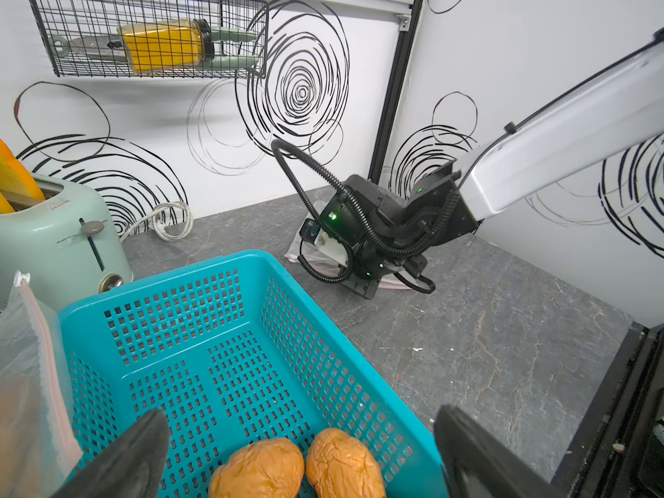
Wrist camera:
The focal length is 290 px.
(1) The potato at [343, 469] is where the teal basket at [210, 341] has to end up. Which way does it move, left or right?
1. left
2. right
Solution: 2.
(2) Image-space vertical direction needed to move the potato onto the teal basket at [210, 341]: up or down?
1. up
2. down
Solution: 1.
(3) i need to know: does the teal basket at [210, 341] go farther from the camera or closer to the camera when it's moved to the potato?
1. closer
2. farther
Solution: 1.
